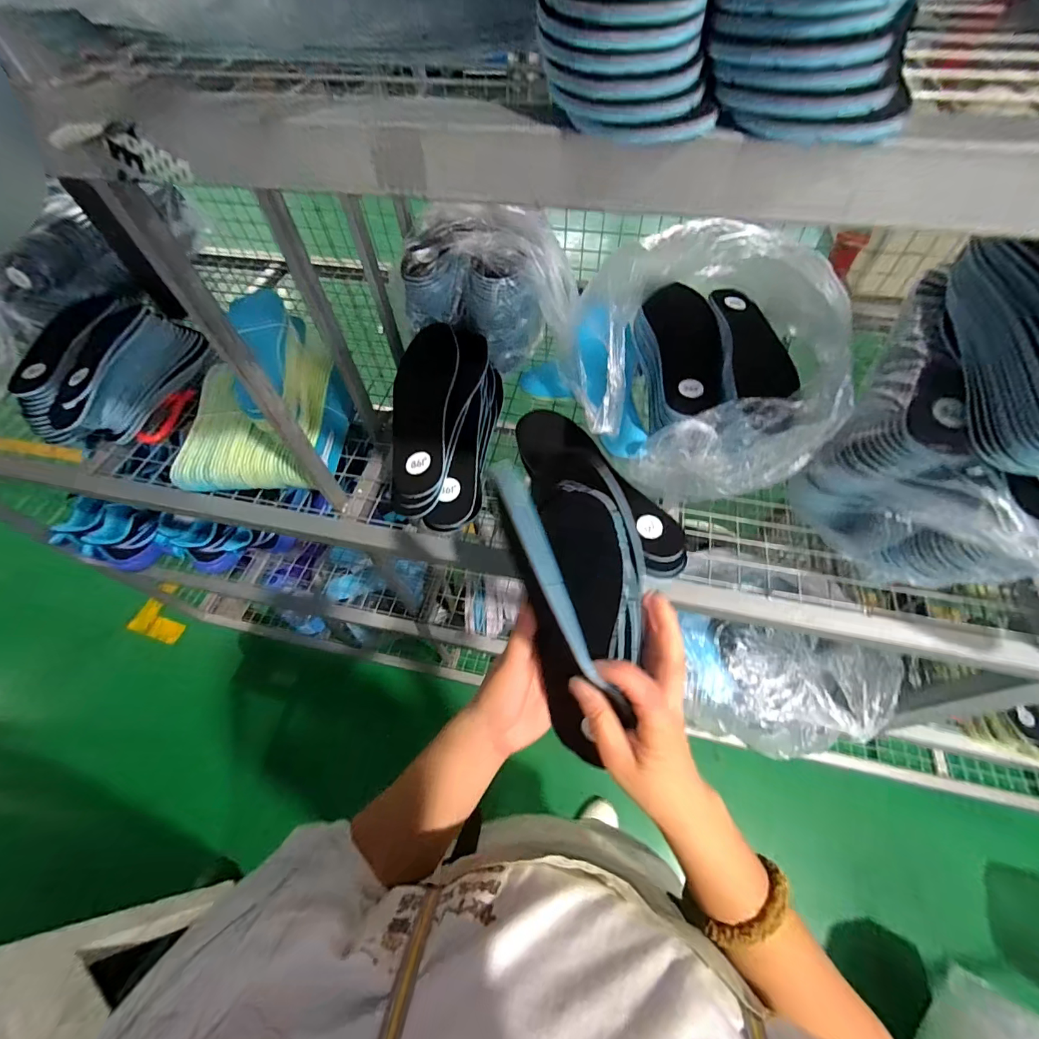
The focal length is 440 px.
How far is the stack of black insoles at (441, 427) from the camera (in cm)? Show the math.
Endpoints: (462, 326), (419, 524)
Physical size ≈ 24.0 cm
Size in the image = √((462 − 419)² + (524 − 326)²) = 203 px
Distance = focal length × physical size / size in the image = 440 × 24.0 / 203 = 52.0 cm
